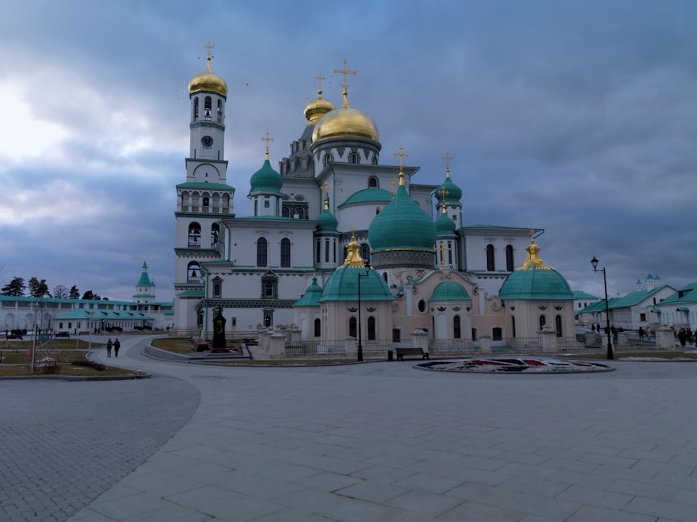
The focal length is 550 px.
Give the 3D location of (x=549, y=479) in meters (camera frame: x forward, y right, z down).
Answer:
(6.78, 2.47, 2.69)

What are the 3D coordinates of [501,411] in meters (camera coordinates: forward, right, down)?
(11.72, 3.25, 3.20)

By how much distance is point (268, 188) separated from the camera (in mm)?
56525

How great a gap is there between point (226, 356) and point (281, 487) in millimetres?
26722

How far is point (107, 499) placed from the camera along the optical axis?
6.19 m

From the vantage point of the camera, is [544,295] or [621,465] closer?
[621,465]

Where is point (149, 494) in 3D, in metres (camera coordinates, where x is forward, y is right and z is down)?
(6.33, -2.31, 2.71)

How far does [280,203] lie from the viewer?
57.4 m

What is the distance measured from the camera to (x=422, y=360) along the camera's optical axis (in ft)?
91.5

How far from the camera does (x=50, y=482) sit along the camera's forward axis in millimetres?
6897

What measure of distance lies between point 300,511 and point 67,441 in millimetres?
5525

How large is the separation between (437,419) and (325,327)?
2533 cm

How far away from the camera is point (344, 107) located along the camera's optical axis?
6020cm

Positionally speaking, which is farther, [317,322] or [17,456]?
[317,322]

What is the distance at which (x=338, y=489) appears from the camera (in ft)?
21.1

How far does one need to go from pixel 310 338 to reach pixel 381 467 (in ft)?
110

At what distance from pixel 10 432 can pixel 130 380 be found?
10296 millimetres

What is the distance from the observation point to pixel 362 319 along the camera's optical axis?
34.8 metres

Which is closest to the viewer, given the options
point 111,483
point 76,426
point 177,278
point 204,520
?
point 204,520

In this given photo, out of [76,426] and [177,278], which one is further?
[177,278]

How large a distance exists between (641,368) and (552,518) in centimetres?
1912

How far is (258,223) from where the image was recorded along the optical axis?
170 ft

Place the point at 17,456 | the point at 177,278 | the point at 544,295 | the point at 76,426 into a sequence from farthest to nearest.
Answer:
the point at 177,278 > the point at 544,295 > the point at 76,426 > the point at 17,456
